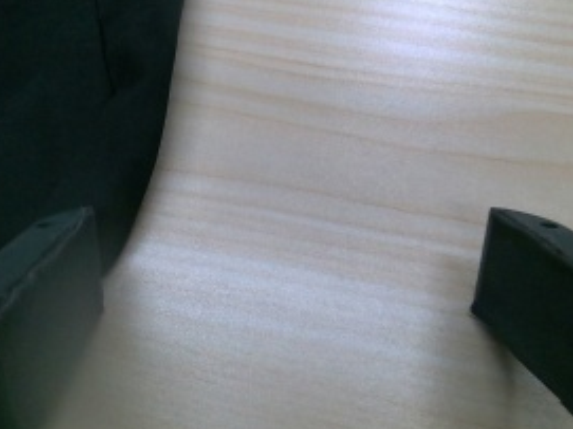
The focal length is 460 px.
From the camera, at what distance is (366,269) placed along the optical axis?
110 millimetres

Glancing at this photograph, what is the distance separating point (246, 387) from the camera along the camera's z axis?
0.10 metres

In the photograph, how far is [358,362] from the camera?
0.338 ft

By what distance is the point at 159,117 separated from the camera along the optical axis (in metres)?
0.12

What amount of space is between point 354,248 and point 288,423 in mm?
42

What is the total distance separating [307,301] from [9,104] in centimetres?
9.3

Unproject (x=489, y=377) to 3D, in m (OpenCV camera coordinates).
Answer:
(0.044, 0.035, 0.104)

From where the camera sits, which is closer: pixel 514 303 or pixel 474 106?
pixel 514 303

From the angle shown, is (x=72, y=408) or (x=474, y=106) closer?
(x=72, y=408)

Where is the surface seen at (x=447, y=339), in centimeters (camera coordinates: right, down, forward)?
(3.6, 2.8, 10.7)

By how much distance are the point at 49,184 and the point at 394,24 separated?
0.11 meters

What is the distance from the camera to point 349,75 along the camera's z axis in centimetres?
13.4

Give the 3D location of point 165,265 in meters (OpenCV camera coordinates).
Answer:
(-0.029, 0.012, 0.107)

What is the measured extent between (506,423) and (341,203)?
0.192 ft

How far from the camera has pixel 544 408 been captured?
10.2cm

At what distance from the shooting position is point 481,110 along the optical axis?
13.1 centimetres

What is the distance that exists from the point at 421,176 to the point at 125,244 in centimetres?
7.6

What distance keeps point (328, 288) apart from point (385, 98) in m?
0.06

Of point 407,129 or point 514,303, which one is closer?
point 514,303

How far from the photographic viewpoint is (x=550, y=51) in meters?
0.14

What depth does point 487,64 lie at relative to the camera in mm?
139
